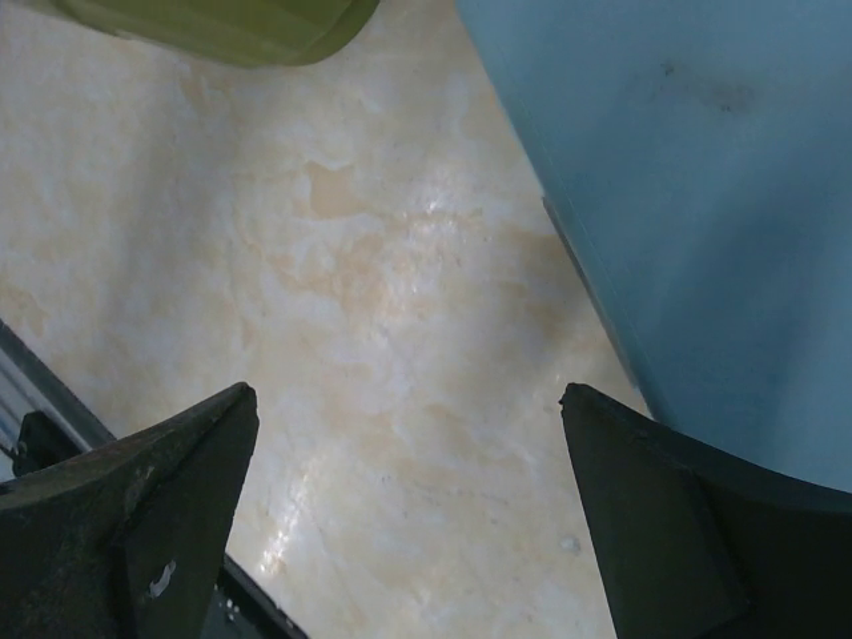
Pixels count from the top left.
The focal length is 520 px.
1. The gripper must shift which way to line up with the large container at (234, 32), left or right?
Left
2. How far should I advance the hand so its fingertips are level with the large container at (234, 32)? Roughly is fine.
About 13 cm
